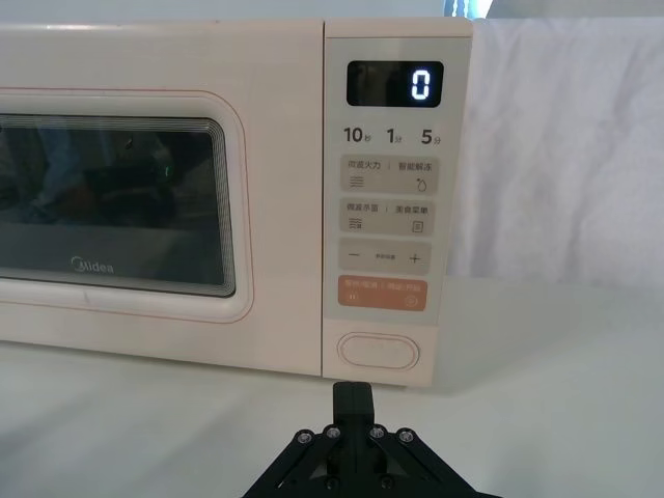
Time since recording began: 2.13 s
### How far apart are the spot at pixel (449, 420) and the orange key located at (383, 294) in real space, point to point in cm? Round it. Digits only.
11

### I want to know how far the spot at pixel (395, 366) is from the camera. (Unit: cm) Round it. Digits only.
30

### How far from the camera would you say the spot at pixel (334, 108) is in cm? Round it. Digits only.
24

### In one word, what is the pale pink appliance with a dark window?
Microwave

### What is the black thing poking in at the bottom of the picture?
It looks like the robot's own black gripper, with silver screws on it.

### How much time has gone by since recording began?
2.13 seconds

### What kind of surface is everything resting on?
A smooth white tabletop

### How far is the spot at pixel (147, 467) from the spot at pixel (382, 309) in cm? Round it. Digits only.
18

